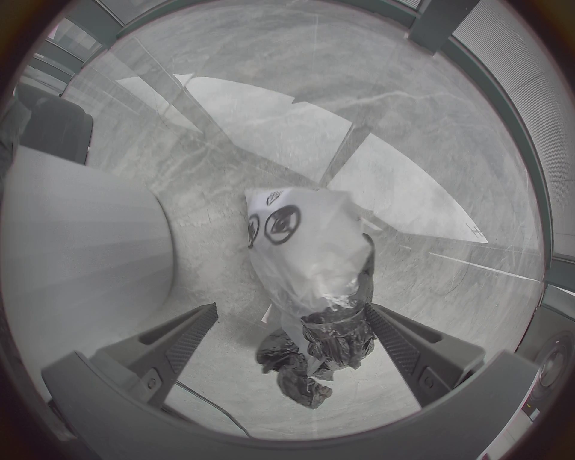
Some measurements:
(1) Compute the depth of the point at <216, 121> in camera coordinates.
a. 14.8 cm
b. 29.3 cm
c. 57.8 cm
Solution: a
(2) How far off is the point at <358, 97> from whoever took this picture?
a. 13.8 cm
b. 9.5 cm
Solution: a
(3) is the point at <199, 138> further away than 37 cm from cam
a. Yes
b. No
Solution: b
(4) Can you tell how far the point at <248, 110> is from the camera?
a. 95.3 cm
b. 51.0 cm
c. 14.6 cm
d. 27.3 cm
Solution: c
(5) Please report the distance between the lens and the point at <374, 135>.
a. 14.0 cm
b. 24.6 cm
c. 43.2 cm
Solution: a
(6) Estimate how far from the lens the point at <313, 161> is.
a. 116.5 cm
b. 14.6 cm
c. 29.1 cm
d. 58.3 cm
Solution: b
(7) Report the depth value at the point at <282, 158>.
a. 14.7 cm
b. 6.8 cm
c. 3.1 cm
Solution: a
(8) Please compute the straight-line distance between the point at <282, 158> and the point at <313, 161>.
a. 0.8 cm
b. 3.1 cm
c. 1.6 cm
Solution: b
